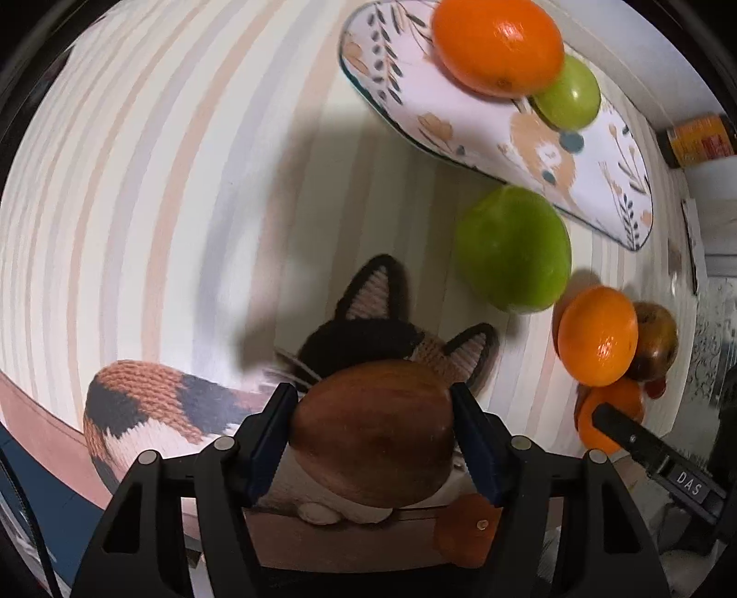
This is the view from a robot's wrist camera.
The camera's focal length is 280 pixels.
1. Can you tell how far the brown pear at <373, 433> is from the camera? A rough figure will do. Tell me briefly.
I'd estimate 82 millimeters.
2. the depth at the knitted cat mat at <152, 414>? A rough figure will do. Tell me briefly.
Close to 120 millimeters.
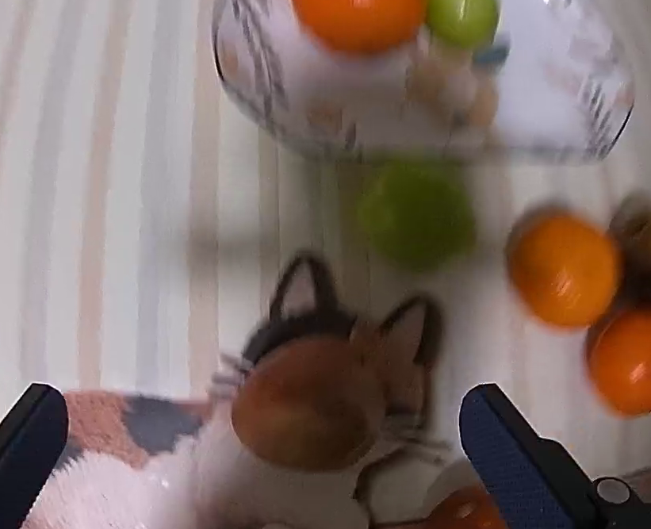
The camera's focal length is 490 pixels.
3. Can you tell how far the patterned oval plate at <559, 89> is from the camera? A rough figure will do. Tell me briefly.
I'd estimate 280 millimeters.
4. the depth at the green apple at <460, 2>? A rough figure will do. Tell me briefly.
Close to 237 millimeters.
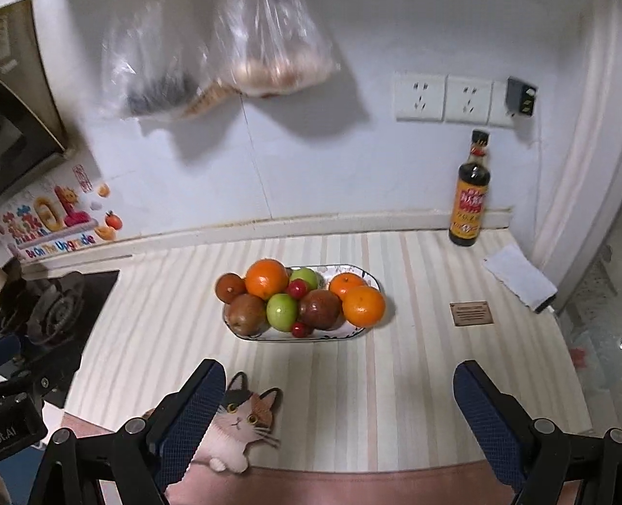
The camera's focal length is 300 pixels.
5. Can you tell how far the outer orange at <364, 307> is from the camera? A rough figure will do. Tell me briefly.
I'd estimate 422 millimeters.
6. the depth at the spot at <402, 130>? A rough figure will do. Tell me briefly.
Close to 499 millimeters.
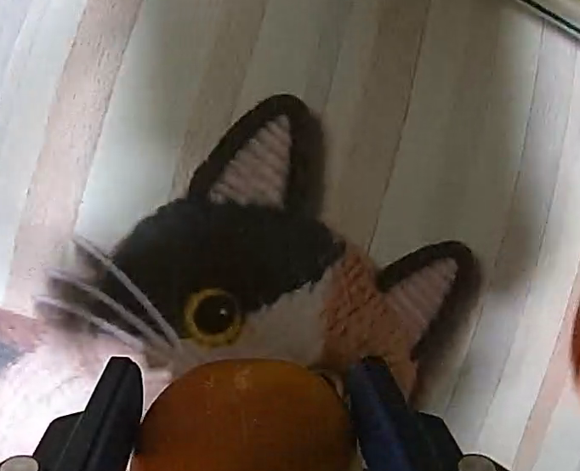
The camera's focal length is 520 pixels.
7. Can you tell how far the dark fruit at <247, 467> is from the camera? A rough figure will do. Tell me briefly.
I'd estimate 97 millimeters.
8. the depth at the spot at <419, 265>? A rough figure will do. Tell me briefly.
Close to 152 millimeters.
